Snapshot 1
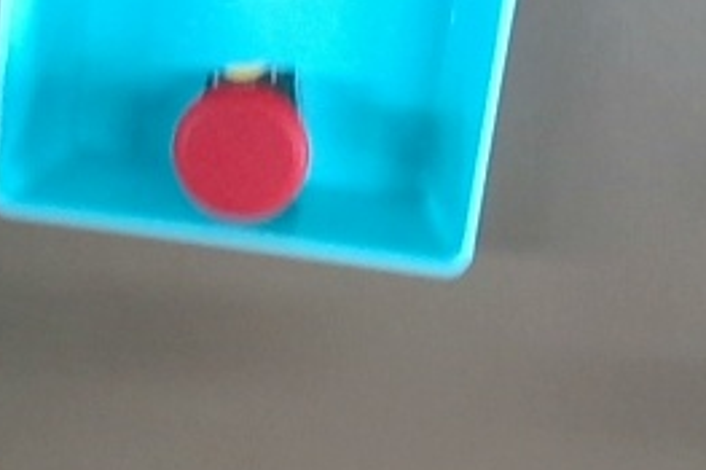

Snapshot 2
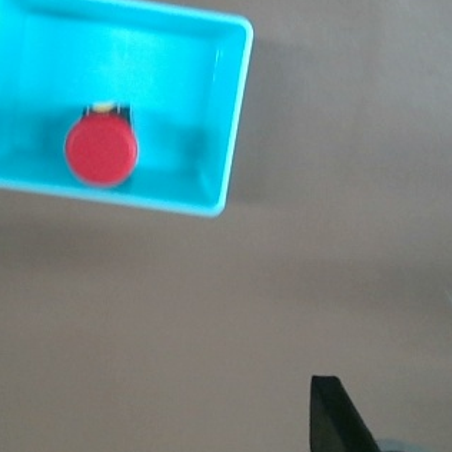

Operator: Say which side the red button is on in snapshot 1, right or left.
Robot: Left
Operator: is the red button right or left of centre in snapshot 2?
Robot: Left
